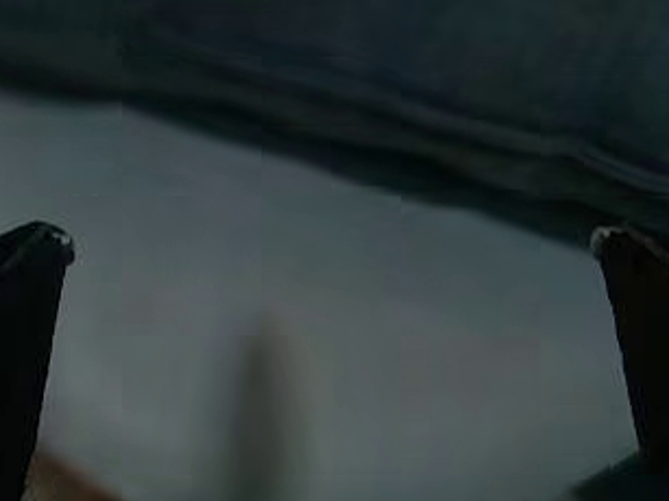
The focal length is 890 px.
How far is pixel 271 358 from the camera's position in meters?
0.228

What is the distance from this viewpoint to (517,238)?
232 millimetres

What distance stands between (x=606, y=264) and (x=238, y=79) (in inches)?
4.73

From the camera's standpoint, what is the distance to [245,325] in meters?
0.228

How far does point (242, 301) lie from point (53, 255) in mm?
126

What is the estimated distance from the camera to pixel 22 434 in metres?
0.093

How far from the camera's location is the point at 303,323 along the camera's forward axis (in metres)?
0.230

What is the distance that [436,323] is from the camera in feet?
0.762

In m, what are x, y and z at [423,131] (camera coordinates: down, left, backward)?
(-0.029, -0.021, -0.215)

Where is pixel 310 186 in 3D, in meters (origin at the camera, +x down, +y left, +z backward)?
(-0.017, 0.007, -0.233)

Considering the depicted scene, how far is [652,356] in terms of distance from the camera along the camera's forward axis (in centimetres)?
10.1

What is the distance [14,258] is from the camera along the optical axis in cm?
9.1

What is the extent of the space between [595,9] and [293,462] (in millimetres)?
128

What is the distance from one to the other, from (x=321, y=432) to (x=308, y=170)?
0.066 metres

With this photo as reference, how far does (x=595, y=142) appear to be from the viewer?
204 millimetres

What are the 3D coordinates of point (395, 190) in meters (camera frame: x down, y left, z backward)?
(-0.016, -0.016, -0.235)
